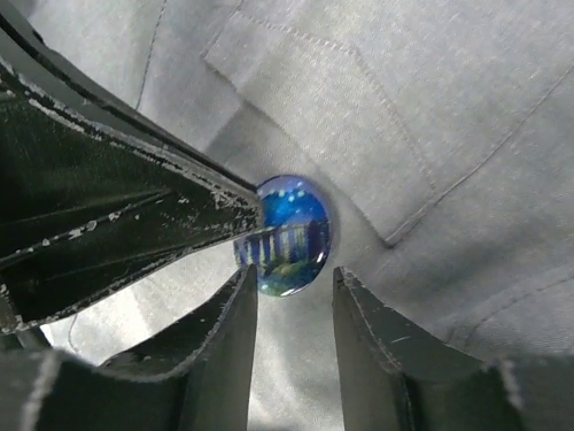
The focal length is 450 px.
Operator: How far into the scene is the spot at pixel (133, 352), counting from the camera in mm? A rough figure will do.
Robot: It's 80 millimetres away.
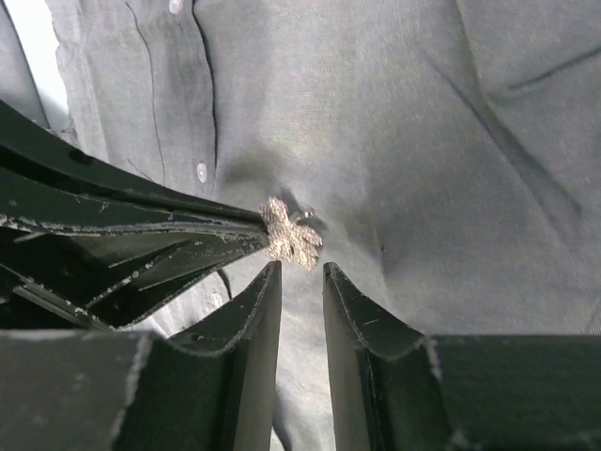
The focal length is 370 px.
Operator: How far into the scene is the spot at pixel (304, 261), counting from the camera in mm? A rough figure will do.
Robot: It's 175 millimetres away.
